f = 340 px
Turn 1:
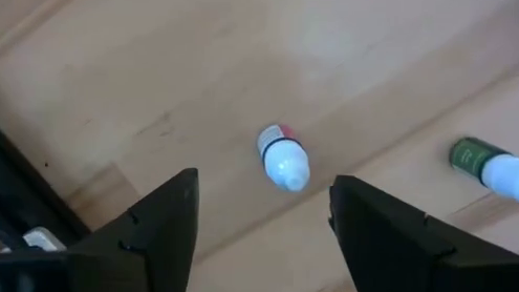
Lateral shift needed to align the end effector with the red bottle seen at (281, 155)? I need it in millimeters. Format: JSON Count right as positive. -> {"right_mm": 7}
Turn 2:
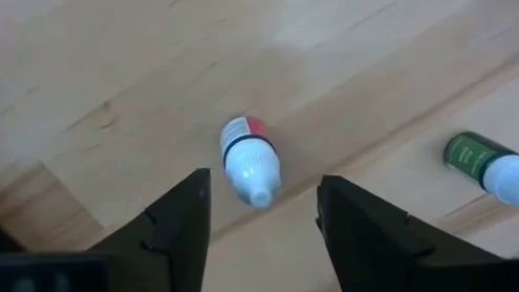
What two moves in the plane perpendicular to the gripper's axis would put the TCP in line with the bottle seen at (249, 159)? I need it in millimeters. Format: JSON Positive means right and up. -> {"right_mm": -7, "up_mm": 10}
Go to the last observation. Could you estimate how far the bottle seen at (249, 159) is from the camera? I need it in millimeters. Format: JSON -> {"estimate_mm": 105}
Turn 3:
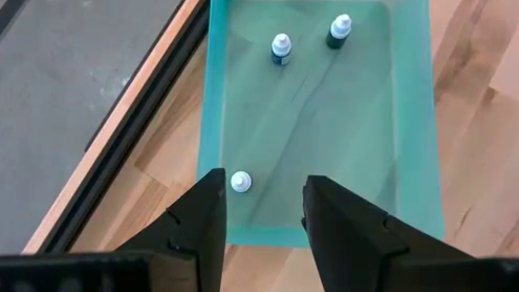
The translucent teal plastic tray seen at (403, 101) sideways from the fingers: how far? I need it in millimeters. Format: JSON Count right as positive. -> {"right_mm": 149}
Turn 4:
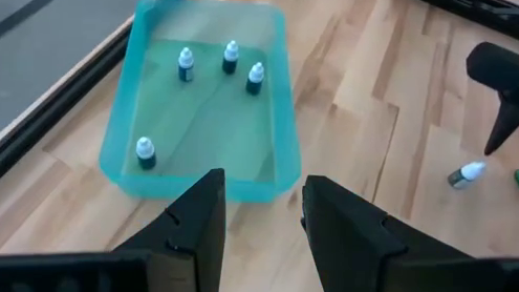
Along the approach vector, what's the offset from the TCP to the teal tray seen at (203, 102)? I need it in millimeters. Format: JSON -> {"estimate_mm": 319}
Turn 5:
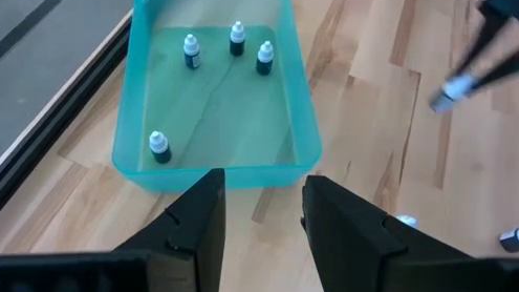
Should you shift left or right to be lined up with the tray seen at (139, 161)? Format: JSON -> {"estimate": "left"}
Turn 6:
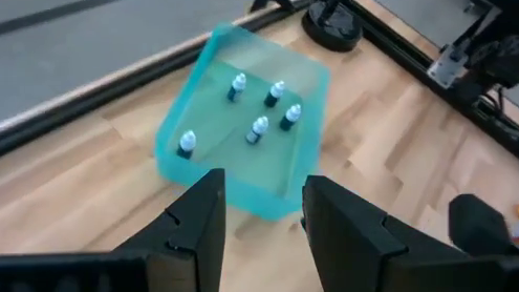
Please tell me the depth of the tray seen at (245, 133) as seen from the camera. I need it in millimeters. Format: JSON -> {"estimate_mm": 487}
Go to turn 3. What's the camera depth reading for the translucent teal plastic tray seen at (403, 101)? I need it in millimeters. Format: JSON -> {"estimate_mm": 328}
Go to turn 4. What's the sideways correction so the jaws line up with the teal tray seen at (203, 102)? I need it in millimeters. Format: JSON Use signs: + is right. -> {"right_mm": -54}
